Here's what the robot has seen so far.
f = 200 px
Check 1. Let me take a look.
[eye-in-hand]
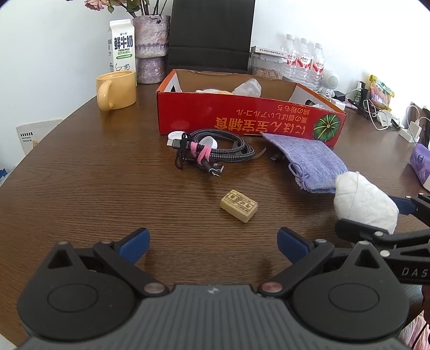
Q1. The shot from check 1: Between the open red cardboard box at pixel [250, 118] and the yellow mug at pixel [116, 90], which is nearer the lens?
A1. open red cardboard box

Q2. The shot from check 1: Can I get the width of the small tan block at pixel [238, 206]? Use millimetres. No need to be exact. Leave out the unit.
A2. 23

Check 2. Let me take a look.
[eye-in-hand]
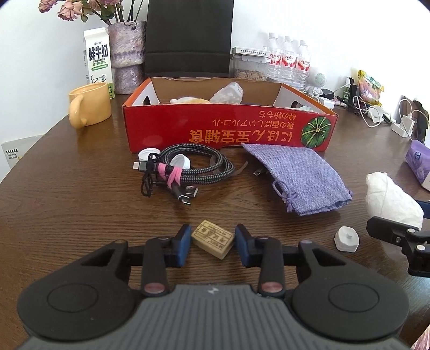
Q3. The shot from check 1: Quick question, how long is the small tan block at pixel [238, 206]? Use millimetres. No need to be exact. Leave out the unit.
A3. 34

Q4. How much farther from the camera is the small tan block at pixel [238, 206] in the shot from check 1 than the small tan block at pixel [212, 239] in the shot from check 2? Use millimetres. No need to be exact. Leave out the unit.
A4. 29

